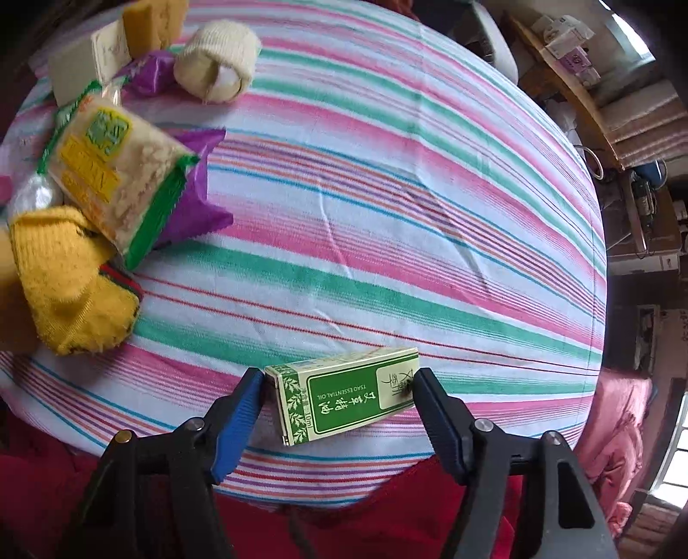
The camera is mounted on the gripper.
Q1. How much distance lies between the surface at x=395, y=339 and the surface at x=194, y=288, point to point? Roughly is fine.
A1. About 126 millimeters.

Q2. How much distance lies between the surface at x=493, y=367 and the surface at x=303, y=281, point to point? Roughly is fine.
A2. About 167 millimeters.

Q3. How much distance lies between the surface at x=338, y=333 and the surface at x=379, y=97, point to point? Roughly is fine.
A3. About 197 millimeters.

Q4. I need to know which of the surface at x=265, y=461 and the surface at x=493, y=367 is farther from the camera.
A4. Farther: the surface at x=493, y=367

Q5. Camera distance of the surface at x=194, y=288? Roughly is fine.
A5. 135 millimeters.

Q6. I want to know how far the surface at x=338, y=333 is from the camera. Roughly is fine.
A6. 155 millimeters.

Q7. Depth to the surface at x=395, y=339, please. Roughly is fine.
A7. It's 164 millimeters away.

